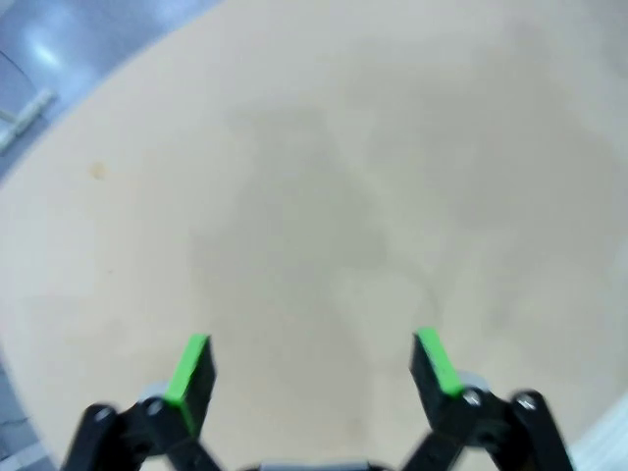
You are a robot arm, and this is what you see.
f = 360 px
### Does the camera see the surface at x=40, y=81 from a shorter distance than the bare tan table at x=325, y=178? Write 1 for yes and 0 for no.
0

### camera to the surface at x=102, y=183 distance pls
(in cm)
Maybe 30.9 centimeters.

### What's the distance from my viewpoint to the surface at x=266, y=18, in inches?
I'd estimate 12.2 inches.

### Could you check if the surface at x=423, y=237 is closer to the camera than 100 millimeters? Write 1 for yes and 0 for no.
0

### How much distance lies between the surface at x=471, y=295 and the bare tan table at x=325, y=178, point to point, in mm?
156 millimeters or so.

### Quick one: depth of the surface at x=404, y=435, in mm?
Depth: 267 millimeters.

